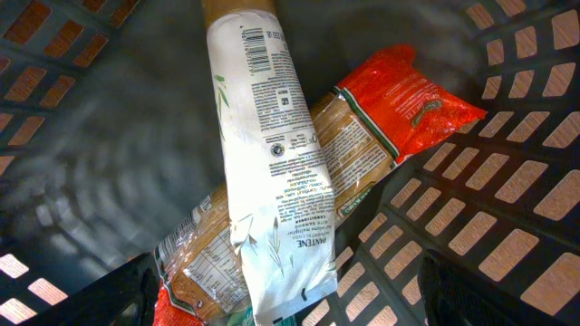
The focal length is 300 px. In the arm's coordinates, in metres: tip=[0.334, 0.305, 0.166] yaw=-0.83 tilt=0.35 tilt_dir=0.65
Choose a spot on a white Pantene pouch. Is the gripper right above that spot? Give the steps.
White Pantene pouch: at (272, 172)
Spot straight below the gripper: (284, 203)
Gap right in the picture ≈ -0.008 m
Gap up in the picture ≈ 0.018 m
Picture right, in the arm's axes = (cos(yaw), sin(yaw)) = (cos(-0.83), sin(-0.83)) = (0.675, -0.738)
Picture up, in the arm's axes = (-sin(yaw), cos(yaw)) = (0.738, 0.675)
Move = gap right × picture right + gap up × picture up = -0.008 × (0.675, -0.738) + 0.018 × (0.738, 0.675) = (0.008, 0.018) m
Target = tip + move = (0.334, 0.305) + (0.008, 0.018) = (0.342, 0.323) m
Distance to move = √(0.008² + 0.018²) = 0.01970 m
Lined up (within 0.02 m)? 0.01970 < 0.02, so yes
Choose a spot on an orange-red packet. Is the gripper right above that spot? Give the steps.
Orange-red packet: at (381, 118)
Spot straight below the gripper: (284, 203)
Gap right in the picture ≈ 0.061 m
Gap up in the picture ≈ 0.052 m
Picture right, in the arm's axes = (cos(yaw), sin(yaw)) = (cos(-0.83), sin(-0.83)) = (0.675, -0.738)
Picture up, in the arm's axes = (-sin(yaw), cos(yaw)) = (0.738, 0.675)
Move = gap right × picture right + gap up × picture up = 0.061 × (0.675, -0.738) + 0.052 × (0.738, 0.675) = (0.080, -0.010) m
Target = tip + move = (0.334, 0.305) + (0.080, -0.010) = (0.414, 0.295) m
Distance to move = √(0.080² + (-0.010)²) = 0.081 m
Lined up (within 0.02 m)? 0.081 ≥ 0.02, so no
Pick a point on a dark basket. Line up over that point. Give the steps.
Dark basket: at (507, 226)
Spot straight below the gripper: (284, 203)
Gap right in the picture ≈ 0.108 m
Gap up in the picture ≈ -0.001 m
Picture right, in the arm's axes = (cos(yaw), sin(yaw)) = (cos(-0.83), sin(-0.83)) = (0.675, -0.738)
Picture up, in the arm's axes = (-sin(yaw), cos(yaw)) = (0.738, 0.675)
Move = gap right × picture right + gap up × picture up = 0.108 × (0.675, -0.738) + (-0.001) × (0.738, 0.675) = (0.072, -0.080) m
Target = tip + move = (0.334, 0.305) + (0.072, -0.080) = (0.406, 0.225) m
Distance to move = √(0.072² + (-0.080)²) = 0.108 m
Lined up already (within 0.02 m)? 0.108 ≥ 0.02, so no
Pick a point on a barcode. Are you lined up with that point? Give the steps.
Barcode: at (256, 45)
Spot straight below the gripper: (284, 203)
Gap right in the picture ≈ -0.018 m
Gap up in the picture ≈ 0.093 m
Picture right, in the arm's axes = (cos(yaw), sin(yaw)) = (cos(-0.83), sin(-0.83)) = (0.675, -0.738)
Picture up, in the arm's axes = (-sin(yaw), cos(yaw)) = (0.738, 0.675)
Move = gap right × picture right + gap up × picture up = -0.018 × (0.675, -0.738) + 0.093 × (0.738, 0.675) = (0.056, 0.076) m
Target = tip + move = (0.334, 0.305) + (0.056, 0.076) = (0.390, 0.381) m
Distance to move = √(0.056² + 0.076²) = 0.094 m
Lined up (within 0.02 m)? 0.094 ≥ 0.02, so no
